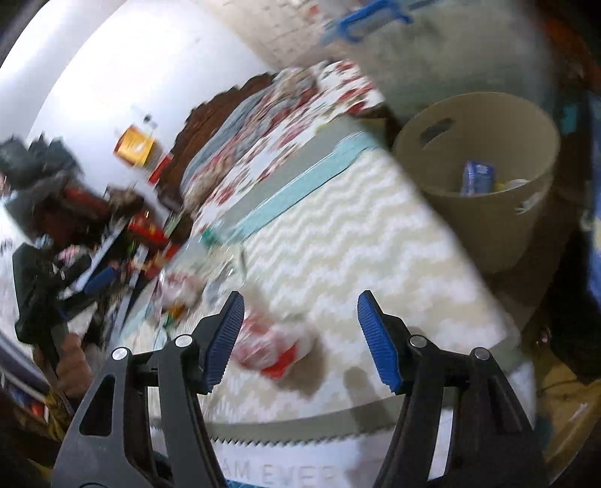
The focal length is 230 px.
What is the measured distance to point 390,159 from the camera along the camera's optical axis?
0.804 ft

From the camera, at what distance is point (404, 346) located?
0.07 metres

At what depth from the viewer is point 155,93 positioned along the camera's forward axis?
169.7cm

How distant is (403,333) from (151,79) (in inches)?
110.88

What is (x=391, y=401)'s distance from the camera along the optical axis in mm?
105

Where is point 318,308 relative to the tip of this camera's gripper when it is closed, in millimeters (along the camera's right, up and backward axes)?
(14, -19, -62)

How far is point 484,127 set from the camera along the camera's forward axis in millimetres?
226

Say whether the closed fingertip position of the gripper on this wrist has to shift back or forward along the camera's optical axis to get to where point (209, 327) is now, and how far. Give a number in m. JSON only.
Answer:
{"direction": "back", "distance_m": 0.046}

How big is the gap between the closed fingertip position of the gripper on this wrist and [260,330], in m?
0.04

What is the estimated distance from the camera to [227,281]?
1.015ft

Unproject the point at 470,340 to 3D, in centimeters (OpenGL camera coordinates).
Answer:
(9.4, -5.4, -9.4)

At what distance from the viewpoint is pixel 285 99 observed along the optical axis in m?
1.34

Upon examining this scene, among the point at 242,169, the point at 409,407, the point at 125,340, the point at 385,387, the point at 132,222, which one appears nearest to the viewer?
the point at 409,407

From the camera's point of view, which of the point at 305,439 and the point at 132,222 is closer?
the point at 305,439

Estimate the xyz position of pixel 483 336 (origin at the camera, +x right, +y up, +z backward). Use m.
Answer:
(0.100, -0.051, -0.089)

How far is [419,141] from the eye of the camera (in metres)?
0.28

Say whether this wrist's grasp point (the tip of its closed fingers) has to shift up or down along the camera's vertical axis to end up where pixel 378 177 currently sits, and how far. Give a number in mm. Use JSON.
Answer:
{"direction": "up", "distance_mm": 108}

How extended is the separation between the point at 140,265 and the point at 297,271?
2.03m

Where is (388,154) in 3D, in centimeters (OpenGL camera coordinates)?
(11.0, 10.9, -25.8)

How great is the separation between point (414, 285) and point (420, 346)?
8.0 centimetres

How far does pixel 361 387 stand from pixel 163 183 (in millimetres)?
2612

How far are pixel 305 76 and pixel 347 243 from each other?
1.49 metres

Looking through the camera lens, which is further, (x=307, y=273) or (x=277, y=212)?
(x=277, y=212)

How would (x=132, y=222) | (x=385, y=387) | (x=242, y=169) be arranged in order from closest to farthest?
(x=385, y=387)
(x=242, y=169)
(x=132, y=222)

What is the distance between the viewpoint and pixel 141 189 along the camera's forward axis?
6.816 feet

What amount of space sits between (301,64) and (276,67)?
543 mm

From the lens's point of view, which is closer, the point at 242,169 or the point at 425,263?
the point at 425,263
